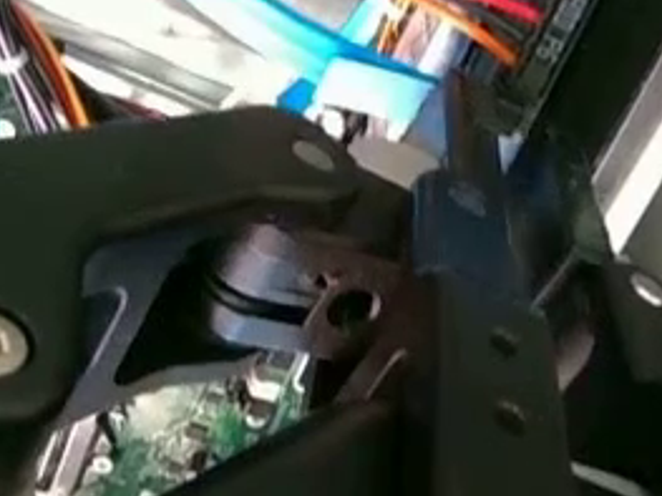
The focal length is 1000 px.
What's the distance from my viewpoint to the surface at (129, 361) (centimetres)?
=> Its depth is about 11.1 cm.
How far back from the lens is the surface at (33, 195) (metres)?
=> The depth is 0.088 m.
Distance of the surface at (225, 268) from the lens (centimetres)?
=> It's 11.0 cm away.
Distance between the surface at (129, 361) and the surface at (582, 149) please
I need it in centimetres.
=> Best guess: 8.5 cm.
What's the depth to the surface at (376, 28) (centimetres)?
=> Roughly 23.1 cm.
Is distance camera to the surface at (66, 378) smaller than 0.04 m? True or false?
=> False.
